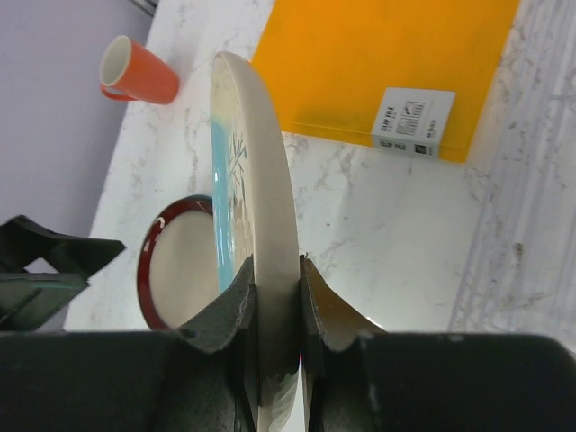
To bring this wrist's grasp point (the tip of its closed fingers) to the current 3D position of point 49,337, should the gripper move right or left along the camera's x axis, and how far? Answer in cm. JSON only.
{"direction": "left", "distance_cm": 2.1}

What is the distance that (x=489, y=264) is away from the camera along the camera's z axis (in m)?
0.309

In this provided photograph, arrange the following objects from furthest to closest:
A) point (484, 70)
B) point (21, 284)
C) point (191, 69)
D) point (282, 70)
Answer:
point (191, 69) > point (282, 70) > point (484, 70) > point (21, 284)

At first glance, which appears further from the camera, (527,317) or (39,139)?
(39,139)

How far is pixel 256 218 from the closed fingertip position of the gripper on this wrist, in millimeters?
43

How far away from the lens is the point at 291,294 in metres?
0.110

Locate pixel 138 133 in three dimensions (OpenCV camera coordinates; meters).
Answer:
(-0.280, -0.157, 0.662)

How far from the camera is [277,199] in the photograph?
113 mm

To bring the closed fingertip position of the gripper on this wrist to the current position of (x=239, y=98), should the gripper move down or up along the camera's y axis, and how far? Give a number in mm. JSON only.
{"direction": "up", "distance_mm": 65}

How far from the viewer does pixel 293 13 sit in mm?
481

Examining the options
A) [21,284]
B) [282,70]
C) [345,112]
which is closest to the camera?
[21,284]

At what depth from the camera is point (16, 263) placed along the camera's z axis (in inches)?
13.90

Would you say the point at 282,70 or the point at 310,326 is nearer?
the point at 310,326

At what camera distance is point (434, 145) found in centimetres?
33.3

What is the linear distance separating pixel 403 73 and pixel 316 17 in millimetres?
166

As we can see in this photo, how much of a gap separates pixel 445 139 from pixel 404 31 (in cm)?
14.3

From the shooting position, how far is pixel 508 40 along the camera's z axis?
1.073 feet

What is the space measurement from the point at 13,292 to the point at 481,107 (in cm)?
43.6

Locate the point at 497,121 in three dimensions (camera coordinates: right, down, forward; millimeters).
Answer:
(195, -88, 323)

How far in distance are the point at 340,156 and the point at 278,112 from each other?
0.103 m

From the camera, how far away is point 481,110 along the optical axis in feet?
1.064

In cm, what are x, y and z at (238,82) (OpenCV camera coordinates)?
(-1.9, -5.2, 13.7)

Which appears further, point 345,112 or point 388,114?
point 345,112

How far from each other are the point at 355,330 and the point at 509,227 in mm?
293

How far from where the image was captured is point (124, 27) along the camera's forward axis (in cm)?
70.9

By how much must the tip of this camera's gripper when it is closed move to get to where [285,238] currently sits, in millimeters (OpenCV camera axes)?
(2, -14, -37)

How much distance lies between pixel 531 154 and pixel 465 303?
0.143m
